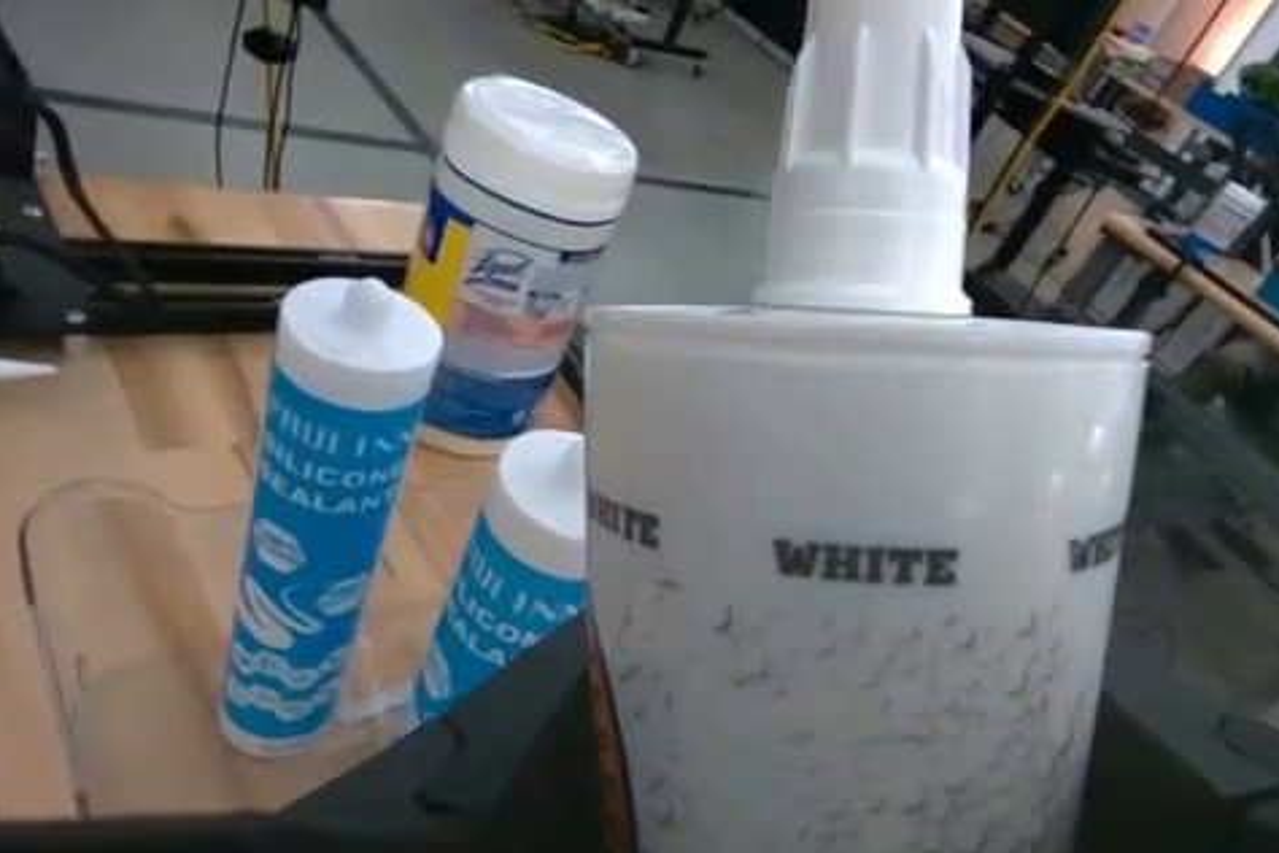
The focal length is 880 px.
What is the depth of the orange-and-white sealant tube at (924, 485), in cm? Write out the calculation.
Actual size ≈ 4.4 cm
Opposite edges: (589, 485), (1129, 485)
Apparent size = 1129 − 589 = 540 px
Depth = focal length × actual size / apparent size = 880 × 4.4 / 540 = 7.2 cm
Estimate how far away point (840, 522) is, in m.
0.063
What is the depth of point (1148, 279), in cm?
271.6
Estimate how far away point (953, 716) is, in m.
0.066
